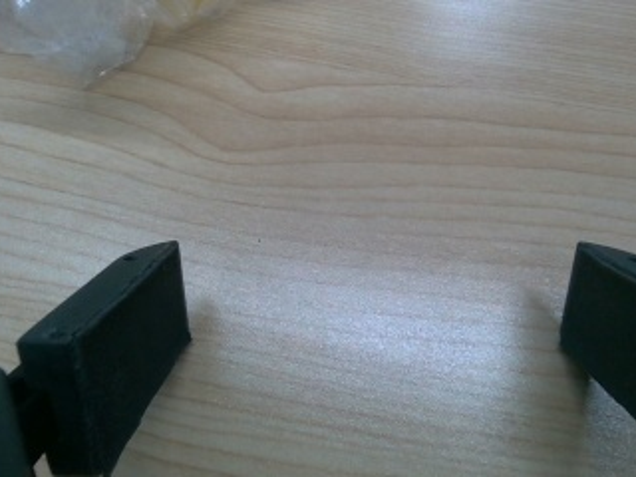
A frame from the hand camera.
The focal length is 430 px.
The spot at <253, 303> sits 0.104 m from the camera.
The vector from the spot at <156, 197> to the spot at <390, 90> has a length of 0.077 m.
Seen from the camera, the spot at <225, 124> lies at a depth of 0.130 m.
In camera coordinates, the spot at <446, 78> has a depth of 0.136 m.
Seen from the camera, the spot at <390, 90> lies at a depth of 0.134 m.
